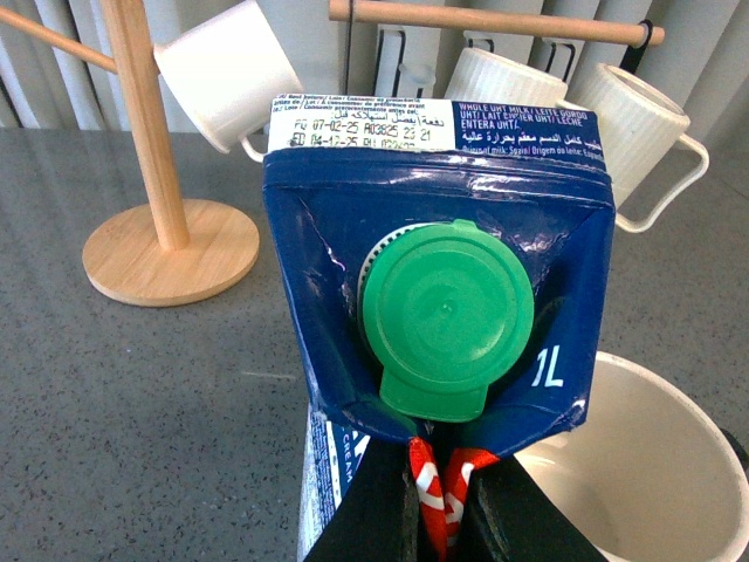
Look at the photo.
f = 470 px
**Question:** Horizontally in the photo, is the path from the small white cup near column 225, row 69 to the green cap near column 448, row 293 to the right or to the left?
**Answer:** Right.

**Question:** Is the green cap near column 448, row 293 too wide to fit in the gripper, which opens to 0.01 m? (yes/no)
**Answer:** Yes.

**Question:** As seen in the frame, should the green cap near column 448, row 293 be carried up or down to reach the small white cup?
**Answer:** Up.

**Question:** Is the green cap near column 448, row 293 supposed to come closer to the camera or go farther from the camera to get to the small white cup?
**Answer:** Farther.

